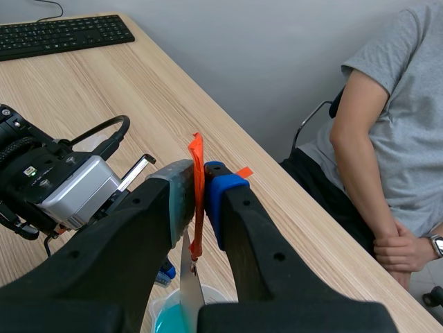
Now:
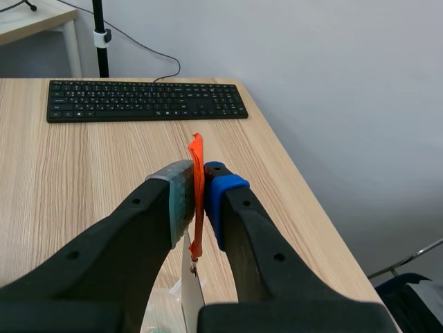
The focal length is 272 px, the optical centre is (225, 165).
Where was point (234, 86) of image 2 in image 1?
[117, 16]
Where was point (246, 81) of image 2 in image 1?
[129, 12]
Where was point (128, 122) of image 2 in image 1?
[20, 59]
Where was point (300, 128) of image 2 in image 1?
[189, 46]
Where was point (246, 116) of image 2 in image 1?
[133, 39]
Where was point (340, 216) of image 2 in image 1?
[247, 119]
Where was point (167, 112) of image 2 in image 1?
[56, 45]
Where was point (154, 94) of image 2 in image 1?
[39, 31]
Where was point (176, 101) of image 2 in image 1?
[63, 35]
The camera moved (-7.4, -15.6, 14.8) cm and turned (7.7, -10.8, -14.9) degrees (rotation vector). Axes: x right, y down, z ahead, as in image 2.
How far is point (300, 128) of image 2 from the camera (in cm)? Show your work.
Match in image 1: (189, 46)
Lens distortion: small
Without the rotation = (189, 46) rotated by (-7.7, 10.8, 14.9) degrees = (266, 88)
Shift in y = 88 − 128 = -40 px
Pixels from centre = 88 − 165 = -77 px
Depth = (focal length × move down − pixels from centre × move ahead) ÷ shift = (272 × (-15.6) − (-77) × 14.8) ÷ (-40) = (-4243.2 − (-1139.6)) ÷ (-40) = -3103.6 ÷ (-40) = 77.6 cm
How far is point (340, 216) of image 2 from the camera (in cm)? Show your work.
Match in image 1: (247, 119)
Lens distortion: small
Without the rotation = (247, 119) rotated by (-7.7, 10.8, 14.9) degrees = (306, 169)
Shift in y = 169 − 216 = -47 px
Pixels from centre = 169 − 165 = 4 px
Depth = (focal length × move down − pixels from centre × move ahead) ÷ shift = (272 × (-15.6) − 4 × 14.8) ÷ (-47) = (-4243.2 − 59.2) ÷ (-47) = -4302.4 ÷ (-47) = 91.5 cm
